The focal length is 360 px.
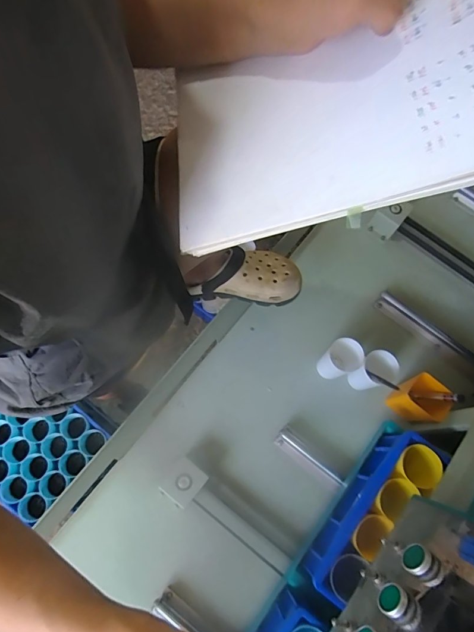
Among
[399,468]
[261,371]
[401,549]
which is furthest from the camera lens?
[261,371]

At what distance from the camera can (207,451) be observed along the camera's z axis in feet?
2.165

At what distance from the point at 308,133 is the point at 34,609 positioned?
415 millimetres

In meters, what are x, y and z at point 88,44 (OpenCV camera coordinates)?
(-0.088, -0.156, 0.235)

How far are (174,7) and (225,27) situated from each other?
48 mm

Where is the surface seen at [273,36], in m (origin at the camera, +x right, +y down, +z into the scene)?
(0.030, -0.224, 0.328)

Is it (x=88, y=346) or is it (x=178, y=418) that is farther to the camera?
(x=178, y=418)

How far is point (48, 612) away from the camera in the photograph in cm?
22.5

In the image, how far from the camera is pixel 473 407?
1.782ft

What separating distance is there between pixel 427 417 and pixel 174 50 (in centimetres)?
63.1

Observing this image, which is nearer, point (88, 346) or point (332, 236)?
point (88, 346)

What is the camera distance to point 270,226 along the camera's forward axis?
32.4cm

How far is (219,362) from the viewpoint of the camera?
2.396 ft

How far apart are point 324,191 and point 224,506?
1.808 ft

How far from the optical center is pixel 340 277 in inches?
31.23

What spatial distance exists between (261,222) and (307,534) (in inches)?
21.93

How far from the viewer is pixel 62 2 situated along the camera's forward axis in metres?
0.217

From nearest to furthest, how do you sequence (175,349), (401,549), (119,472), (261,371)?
(401,549) → (119,472) → (261,371) → (175,349)

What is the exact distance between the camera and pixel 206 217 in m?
0.339

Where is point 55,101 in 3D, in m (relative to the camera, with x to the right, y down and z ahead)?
(-0.106, -0.122, 0.229)

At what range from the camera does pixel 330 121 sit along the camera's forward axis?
0.321 metres

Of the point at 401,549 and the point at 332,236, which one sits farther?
the point at 332,236

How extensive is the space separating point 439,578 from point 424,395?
1.269 ft
